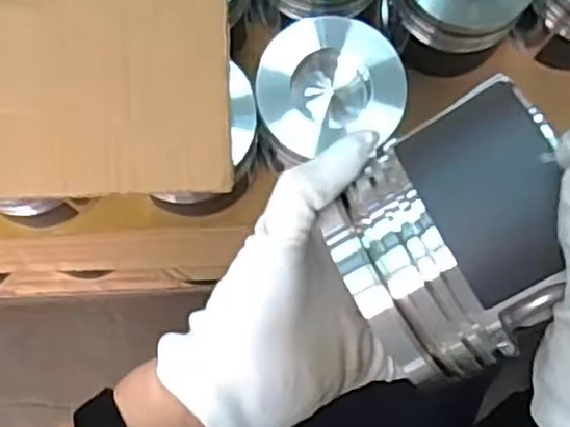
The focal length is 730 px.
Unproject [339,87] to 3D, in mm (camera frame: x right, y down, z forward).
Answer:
(41, -95, 572)

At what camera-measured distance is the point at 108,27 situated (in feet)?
1.847

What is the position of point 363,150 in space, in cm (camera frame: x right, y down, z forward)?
(3.4, -2.6, 31.9)

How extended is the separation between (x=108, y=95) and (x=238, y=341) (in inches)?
11.77

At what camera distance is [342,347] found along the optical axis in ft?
1.164

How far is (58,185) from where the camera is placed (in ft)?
1.773

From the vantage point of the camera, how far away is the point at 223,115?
0.549 metres

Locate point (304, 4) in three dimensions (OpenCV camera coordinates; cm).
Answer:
(1.5, -17.1, 62.5)

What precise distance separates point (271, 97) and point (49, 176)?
0.175m

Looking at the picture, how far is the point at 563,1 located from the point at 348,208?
15.44 inches

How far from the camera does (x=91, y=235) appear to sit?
63.1cm

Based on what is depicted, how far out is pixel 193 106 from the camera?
0.548 m

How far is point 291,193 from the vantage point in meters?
0.315

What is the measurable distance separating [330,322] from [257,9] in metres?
0.389

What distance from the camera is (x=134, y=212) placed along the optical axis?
24.92 inches

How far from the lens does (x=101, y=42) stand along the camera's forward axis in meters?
0.561

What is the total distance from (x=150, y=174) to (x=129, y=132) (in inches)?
1.35

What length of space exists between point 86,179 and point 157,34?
12.0 cm
